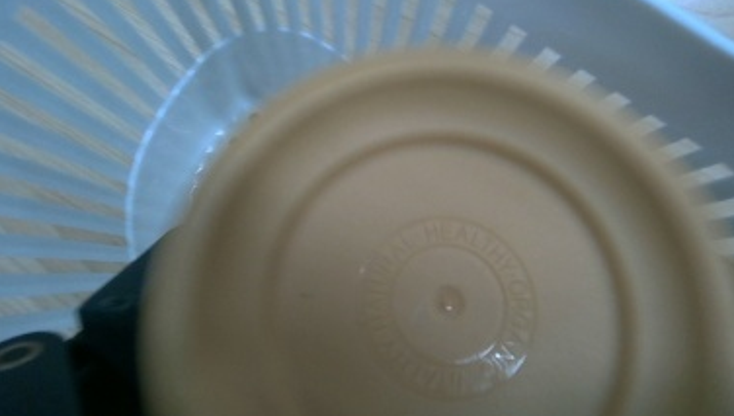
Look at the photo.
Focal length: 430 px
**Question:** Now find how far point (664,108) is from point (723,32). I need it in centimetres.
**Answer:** Roughly 5.1cm

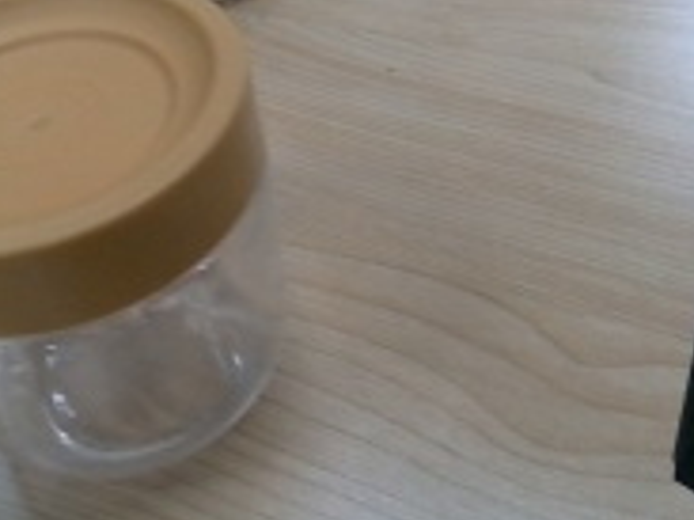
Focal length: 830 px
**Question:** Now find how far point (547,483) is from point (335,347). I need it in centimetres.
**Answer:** Roughly 5.7cm

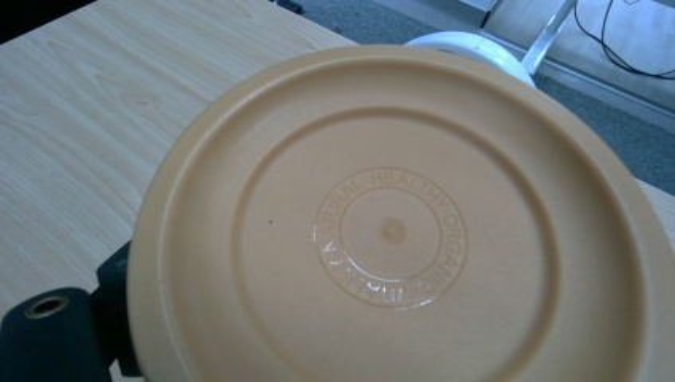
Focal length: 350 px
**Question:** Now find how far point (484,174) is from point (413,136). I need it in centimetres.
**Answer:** Roughly 2.1cm

